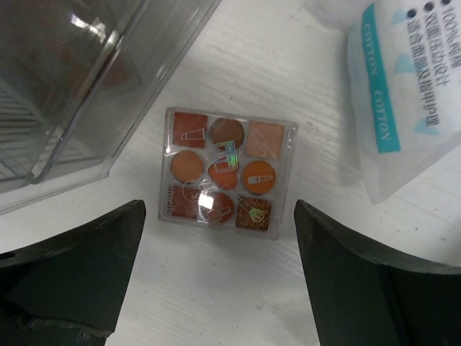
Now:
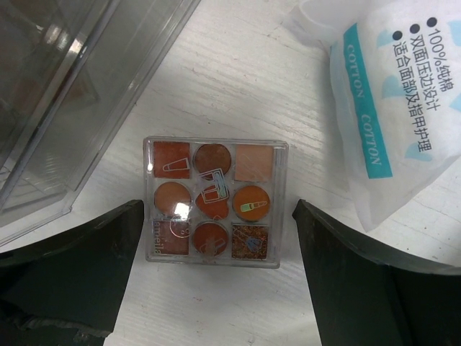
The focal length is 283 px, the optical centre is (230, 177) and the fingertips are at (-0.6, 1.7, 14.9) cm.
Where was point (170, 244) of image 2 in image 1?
[181, 207]
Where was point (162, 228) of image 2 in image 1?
[175, 192]
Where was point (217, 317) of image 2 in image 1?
[229, 281]
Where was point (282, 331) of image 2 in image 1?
[289, 300]
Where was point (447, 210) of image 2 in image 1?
[459, 193]
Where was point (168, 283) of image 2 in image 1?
[183, 245]
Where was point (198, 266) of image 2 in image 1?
[205, 230]
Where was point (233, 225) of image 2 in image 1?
[239, 196]
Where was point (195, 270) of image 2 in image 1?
[208, 235]
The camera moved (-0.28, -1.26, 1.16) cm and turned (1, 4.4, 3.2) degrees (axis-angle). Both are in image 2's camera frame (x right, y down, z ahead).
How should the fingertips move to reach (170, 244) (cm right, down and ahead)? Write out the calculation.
In image 1: (181, 207)
Lens distortion: small
With the camera's turn undone = (181, 207) rotated by (-1, -4.4, -3.2) degrees = (160, 216)
Parallax in y = 216 - 244 = -28 px
Pixels from centre = 216 - 177 = 39 px
Depth = (focal length * move down - pixels from centre * move ahead) / parallax = (283 * (-1.26) - 39 * 1.16) / (-28) = (-356.58 - 45.24) / (-28) = -401.82 / (-28) = 14.4 cm
Right of the camera = (x - centre x) * depth / focal length = (170 - 230) * 14.4 / 283 = -3.1 cm
Down from the camera = (y - centre y) * depth / focal length = (244 - 177) * 14.4 / 283 = 3.4 cm
Offset = (right, down, depth) - fingertips = (-3.1, 3.4, 14.4) - (-0.6, 1.7, 14.9) = (-2.5, 1.7, -0.5) cm
Between the fingers? maybe
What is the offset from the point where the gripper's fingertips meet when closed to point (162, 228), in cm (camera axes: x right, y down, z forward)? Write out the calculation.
In image 1: (175, 192)
Lens distortion: small
With the camera's turn undone = (175, 192) rotated by (-1, -4.4, -3.2) degrees = (153, 201)
Parallax in y = 201 - 228 = -27 px
Pixels from centre = 201 - 177 = 24 px
Depth = (focal length * move down - pixels from centre * move ahead) / parallax = (283 * (-1.26) - 24 * 1.16) / (-27) = (-356.58 - 27.84) / (-27) = -384.42 / (-27) = 14.2 cm
Right of the camera = (x - centre x) * depth / focal length = (162 - 230) * 14.2 / 283 = -3.4 cm
Down from the camera = (y - centre y) * depth / focal length = (228 - 177) * 14.2 / 283 = 2.6 cm
Offset = (right, down, depth) - fingertips = (-3.4, 2.6, 14.2) - (-0.6, 1.7, 14.9) = (-2.8, 0.9, -0.7) cm
Between the fingers? maybe
